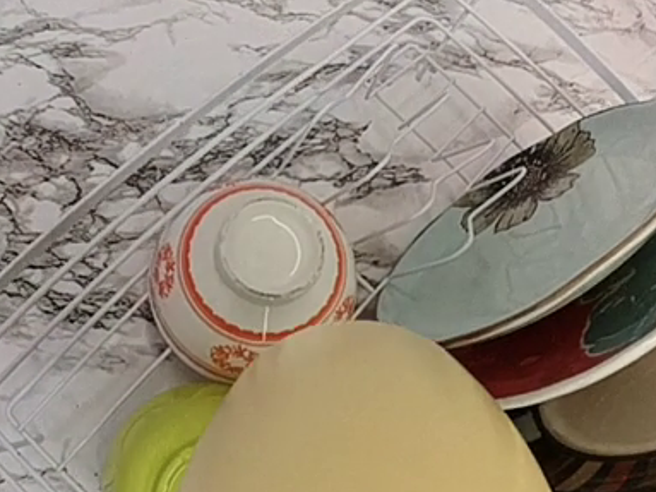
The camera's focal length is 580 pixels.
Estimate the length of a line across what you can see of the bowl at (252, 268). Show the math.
Real size ≈ 10.3 cm
Edges: (155, 321), (338, 226)
Size in the image = √((338 - 155)² + (321 - 226)²) = 206 px
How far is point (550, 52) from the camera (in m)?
0.488
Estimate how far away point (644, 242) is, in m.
0.209
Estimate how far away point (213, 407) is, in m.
0.247
